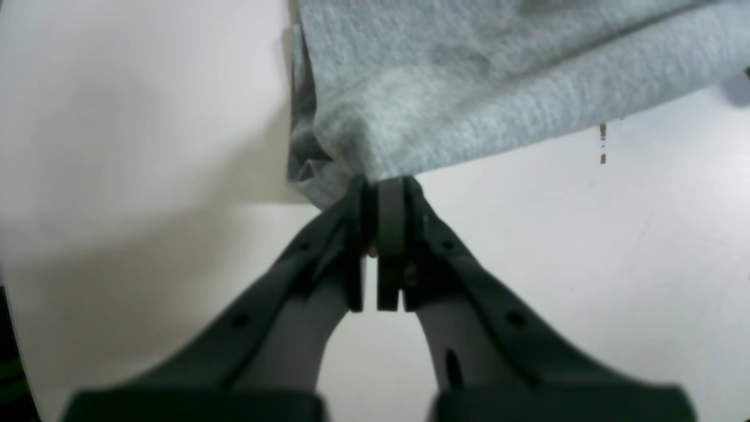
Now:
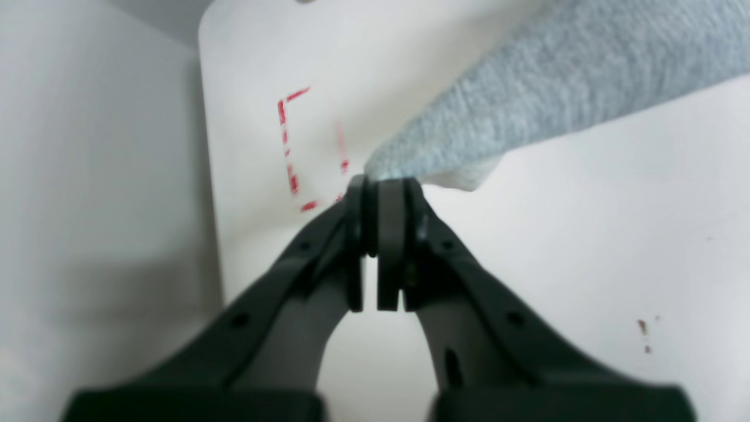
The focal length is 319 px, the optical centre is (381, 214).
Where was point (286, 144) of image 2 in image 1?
out of view
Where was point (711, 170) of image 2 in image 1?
out of view
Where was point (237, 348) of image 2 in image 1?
on the gripper
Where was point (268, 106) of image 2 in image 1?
out of view
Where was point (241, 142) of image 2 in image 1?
out of view
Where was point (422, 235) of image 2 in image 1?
on the gripper
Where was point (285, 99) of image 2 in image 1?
out of view
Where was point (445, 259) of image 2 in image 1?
on the gripper
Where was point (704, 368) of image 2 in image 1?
[661, 171]
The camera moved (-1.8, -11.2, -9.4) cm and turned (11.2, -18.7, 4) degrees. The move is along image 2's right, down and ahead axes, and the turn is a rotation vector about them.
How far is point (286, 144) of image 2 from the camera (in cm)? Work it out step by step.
Match in image 1: out of view, so can't triangulate
Estimated depth ≈ 43.3 cm
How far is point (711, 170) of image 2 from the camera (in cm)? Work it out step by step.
Match in image 1: out of view, so can't triangulate
Estimated depth ≈ 22.2 cm
